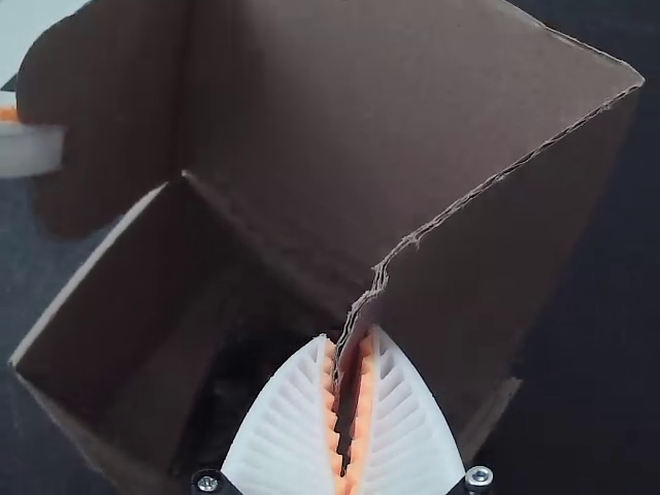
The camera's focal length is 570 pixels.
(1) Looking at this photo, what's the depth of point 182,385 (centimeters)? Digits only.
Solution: 29.1
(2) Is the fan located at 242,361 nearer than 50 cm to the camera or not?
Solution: Yes.
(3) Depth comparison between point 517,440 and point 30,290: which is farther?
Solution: point 30,290
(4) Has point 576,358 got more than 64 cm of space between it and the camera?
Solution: No.
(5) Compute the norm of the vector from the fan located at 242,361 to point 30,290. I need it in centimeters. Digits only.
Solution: 16.7
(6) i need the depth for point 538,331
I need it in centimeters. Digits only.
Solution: 29.9
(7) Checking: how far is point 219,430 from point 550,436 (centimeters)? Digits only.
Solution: 17.4
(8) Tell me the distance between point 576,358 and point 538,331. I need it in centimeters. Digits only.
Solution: 2.8
